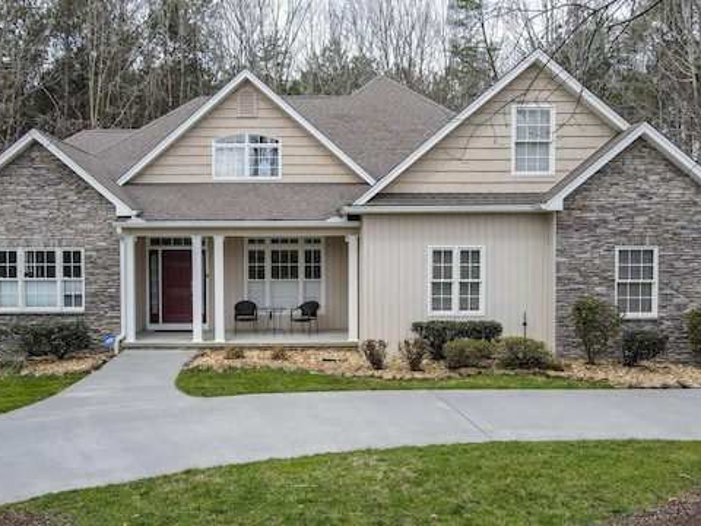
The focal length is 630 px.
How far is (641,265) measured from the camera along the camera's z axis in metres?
12.9

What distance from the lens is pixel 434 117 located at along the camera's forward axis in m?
17.8

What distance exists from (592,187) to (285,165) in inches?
273

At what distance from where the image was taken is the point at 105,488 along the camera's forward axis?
18.9ft

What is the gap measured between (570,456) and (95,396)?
694cm

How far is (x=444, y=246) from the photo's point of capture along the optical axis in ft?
42.8

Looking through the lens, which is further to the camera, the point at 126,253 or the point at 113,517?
the point at 126,253

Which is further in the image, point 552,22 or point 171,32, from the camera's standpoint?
point 171,32

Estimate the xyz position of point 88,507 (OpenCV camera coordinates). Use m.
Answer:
(-2.30, 2.14, 5.34)

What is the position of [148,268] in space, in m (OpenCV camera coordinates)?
(-5.03, 0.13, 15.24)

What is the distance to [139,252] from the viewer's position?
48.4 feet

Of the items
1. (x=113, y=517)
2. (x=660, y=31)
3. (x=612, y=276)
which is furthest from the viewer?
(x=660, y=31)

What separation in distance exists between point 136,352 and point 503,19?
33.1 ft

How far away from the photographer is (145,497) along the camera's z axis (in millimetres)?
5562

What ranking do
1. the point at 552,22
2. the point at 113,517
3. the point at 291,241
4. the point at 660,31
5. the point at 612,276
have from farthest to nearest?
the point at 660,31
the point at 291,241
the point at 612,276
the point at 552,22
the point at 113,517

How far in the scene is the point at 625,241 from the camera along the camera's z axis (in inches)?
502

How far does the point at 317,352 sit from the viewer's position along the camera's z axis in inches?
526

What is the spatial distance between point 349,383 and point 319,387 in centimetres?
63

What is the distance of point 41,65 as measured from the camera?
966 inches

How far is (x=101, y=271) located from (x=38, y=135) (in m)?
3.03

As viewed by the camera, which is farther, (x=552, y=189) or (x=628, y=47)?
(x=628, y=47)

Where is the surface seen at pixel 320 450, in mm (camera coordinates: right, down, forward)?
(-340, 2106, 7013)

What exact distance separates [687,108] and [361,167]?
16612 mm
